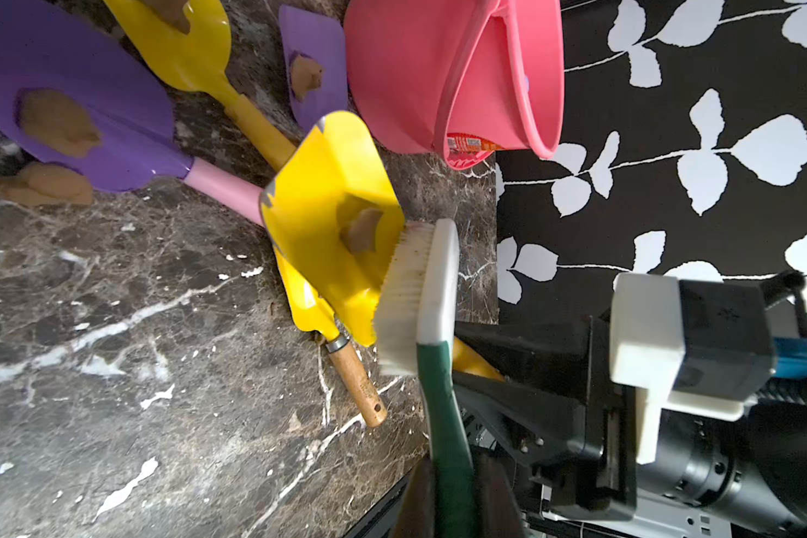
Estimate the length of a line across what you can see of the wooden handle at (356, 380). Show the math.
Real size ≈ 7.7 cm
Edges: (340, 349), (380, 423)
Size in pixels = √((380 − 340)² + (423 − 349)²) = 84 px
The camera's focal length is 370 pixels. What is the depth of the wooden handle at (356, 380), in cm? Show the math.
Distance = focal length × real size ÷ size in pixels = 370 × 7.7 ÷ 84 = 33.9 cm
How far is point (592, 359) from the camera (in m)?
0.194
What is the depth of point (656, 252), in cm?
70.3
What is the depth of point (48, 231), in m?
0.178
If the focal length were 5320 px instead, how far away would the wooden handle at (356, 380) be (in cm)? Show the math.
Distance = focal length × real size ÷ size in pixels = 5320 × 7.7 ÷ 84 = 487.7 cm
